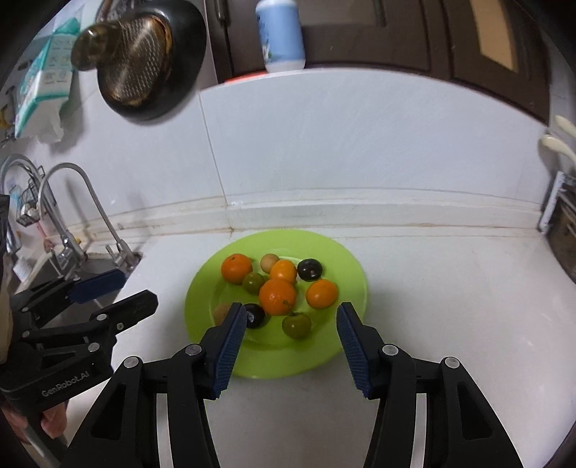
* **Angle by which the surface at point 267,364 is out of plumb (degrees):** 75
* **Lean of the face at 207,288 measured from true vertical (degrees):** 73
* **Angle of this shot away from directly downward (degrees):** 53
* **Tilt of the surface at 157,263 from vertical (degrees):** 90
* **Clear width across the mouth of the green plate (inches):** 7.9
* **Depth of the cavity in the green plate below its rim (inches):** 0.6
